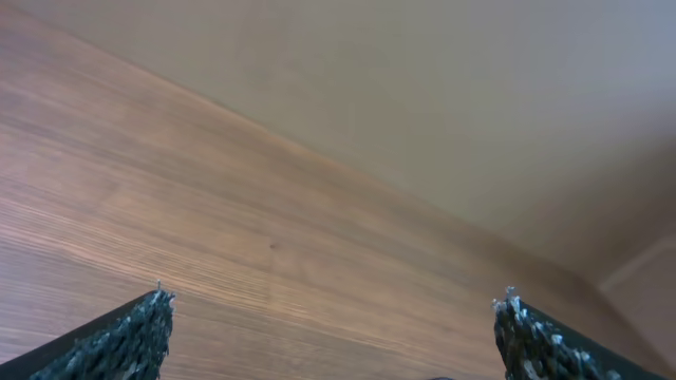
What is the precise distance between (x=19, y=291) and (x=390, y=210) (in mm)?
495

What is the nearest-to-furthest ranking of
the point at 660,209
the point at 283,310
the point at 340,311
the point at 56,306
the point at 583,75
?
the point at 56,306, the point at 283,310, the point at 340,311, the point at 583,75, the point at 660,209

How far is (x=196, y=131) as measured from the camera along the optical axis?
1.563 ft

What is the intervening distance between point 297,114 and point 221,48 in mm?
159

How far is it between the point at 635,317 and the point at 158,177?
109.7 centimetres

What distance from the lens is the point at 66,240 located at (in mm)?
256

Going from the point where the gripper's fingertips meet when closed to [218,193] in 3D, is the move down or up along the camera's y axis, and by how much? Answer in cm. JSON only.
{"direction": "up", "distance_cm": 3.1}

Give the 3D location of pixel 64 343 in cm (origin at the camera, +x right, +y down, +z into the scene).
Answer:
(-5.1, 2.8, 6.3)

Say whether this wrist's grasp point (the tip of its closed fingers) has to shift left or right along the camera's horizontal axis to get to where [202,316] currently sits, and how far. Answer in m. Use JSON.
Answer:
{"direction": "left", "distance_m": 0.106}

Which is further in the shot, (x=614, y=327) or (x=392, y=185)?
(x=614, y=327)

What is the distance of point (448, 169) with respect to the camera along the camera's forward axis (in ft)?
2.281

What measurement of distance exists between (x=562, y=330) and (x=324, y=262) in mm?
338

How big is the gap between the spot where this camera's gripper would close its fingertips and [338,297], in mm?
283

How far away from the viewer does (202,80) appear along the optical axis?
560 mm

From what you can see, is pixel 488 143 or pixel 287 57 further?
pixel 488 143

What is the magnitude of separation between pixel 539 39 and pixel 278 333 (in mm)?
603

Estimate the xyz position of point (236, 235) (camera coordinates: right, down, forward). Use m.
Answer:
(-0.107, 0.047, 0.356)

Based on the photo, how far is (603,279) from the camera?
0.924 m

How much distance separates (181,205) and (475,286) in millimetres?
460

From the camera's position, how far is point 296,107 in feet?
1.962

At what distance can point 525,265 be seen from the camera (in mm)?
769

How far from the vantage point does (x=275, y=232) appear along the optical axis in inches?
15.54

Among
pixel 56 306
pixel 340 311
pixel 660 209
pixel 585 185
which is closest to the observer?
pixel 56 306

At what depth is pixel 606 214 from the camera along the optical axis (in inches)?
31.48

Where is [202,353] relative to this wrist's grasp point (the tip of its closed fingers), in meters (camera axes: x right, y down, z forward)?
(-0.098, 0.083, 0.150)

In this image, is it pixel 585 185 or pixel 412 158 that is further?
pixel 585 185

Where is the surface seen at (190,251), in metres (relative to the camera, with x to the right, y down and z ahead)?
(-0.135, 0.055, 0.310)
